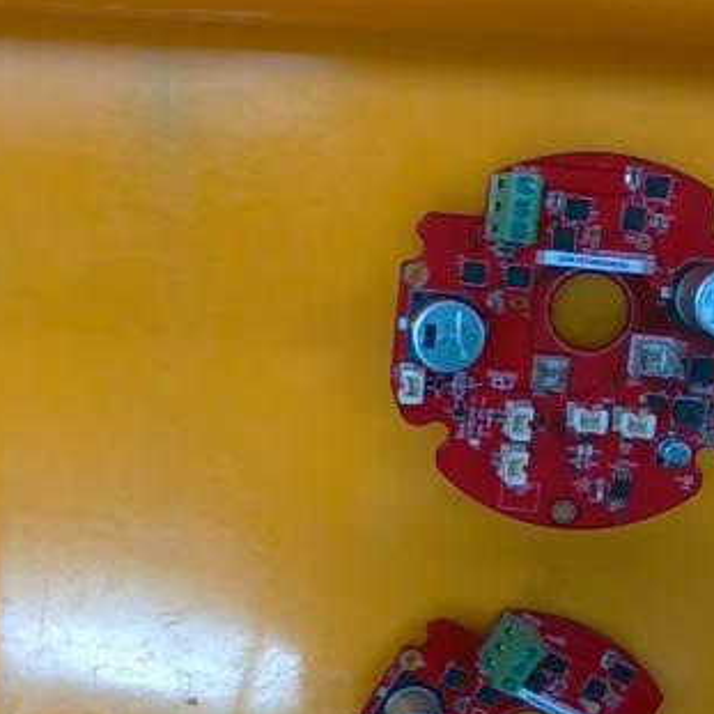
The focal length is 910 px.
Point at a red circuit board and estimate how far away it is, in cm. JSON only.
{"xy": [646, 230], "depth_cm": 21.4}
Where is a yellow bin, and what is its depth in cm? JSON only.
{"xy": [129, 83], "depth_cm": 21.4}
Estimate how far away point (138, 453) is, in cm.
24.2
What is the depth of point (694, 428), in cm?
21.9
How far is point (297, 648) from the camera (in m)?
0.26
